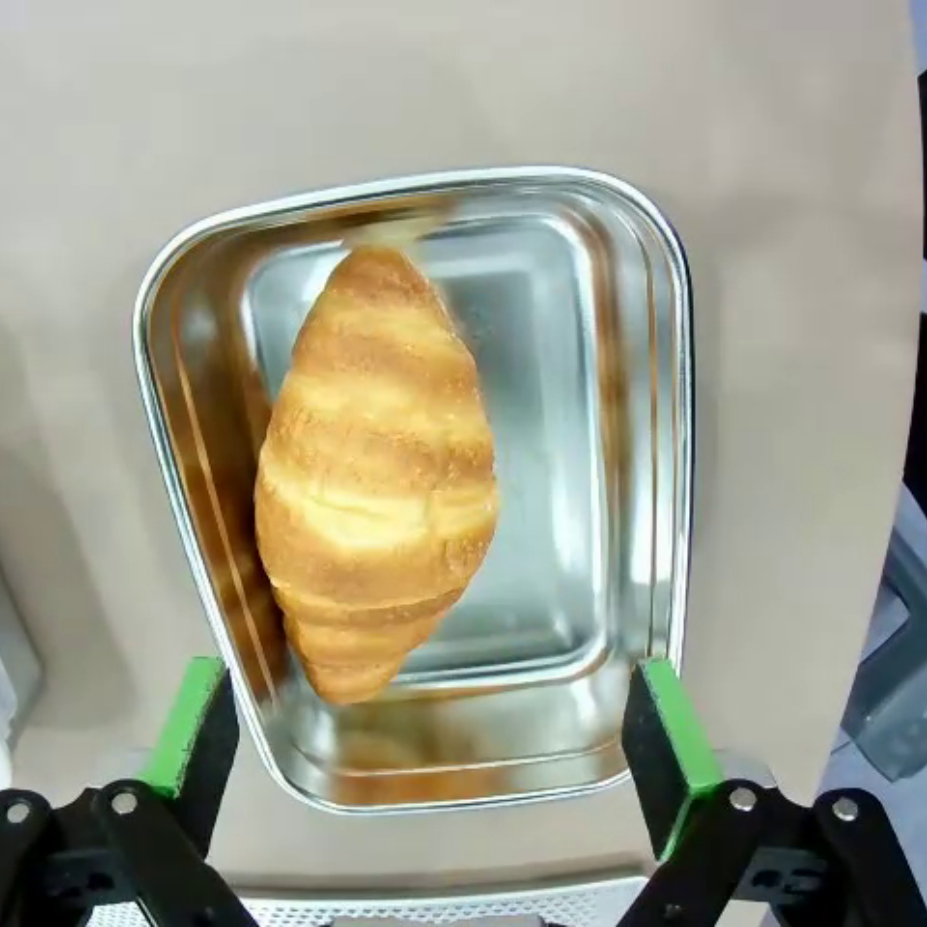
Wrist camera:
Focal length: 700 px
The open steel airtight container seen at <661, 406> is roughly 0.127 m across.
In reality, the bread seen at <375, 493> is 0.063 m wide.
The open steel airtight container seen at <661, 406> lies at roughly 0.166 m from the camera.
